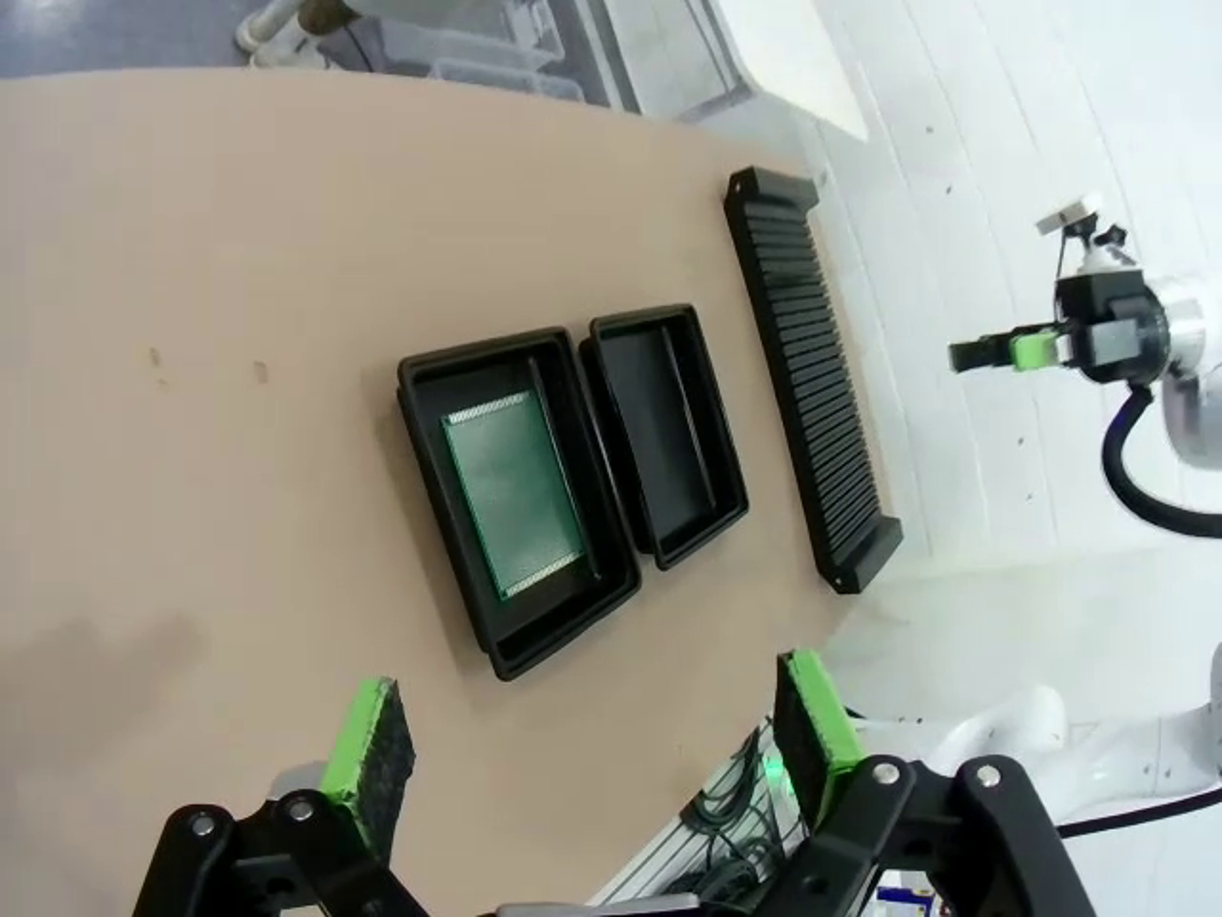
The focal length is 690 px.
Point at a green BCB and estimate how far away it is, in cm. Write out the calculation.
Pixel: (512, 493)
Endpoints: (488, 402), (544, 577)
Size in the image = √((544 − 488)² + (577 − 402)²) = 184 px
Physical size ≈ 11.7 cm
Depth = focal length × physical size / size in the image = 690 × 11.7 / 184 = 43.9 cm
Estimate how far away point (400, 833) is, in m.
0.34
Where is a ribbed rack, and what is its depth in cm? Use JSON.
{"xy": [814, 375], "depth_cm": 75.5}
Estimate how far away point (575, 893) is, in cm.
42.1
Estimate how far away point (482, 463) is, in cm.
41.9
